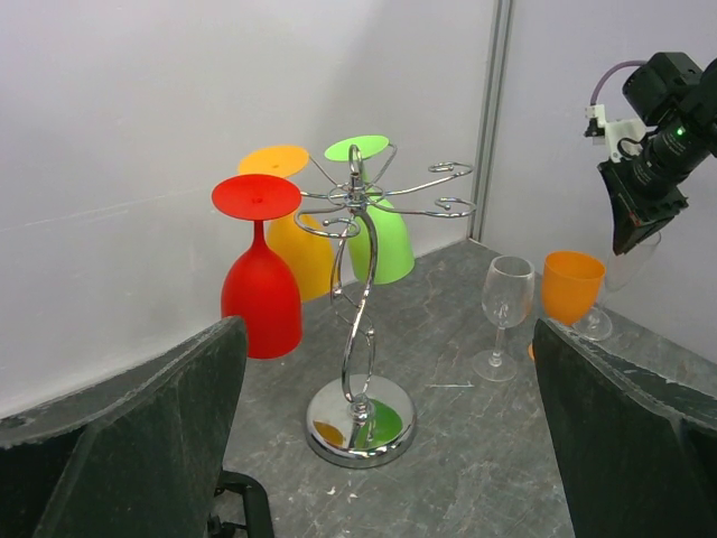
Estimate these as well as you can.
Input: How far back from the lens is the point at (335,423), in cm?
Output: 61.5cm
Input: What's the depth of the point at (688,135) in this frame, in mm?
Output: 475mm
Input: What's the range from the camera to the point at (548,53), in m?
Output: 0.849m
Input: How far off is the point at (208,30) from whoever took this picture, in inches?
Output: 25.3in
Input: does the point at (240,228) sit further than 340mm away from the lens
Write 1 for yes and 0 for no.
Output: 1
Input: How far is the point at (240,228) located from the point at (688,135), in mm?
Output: 621mm
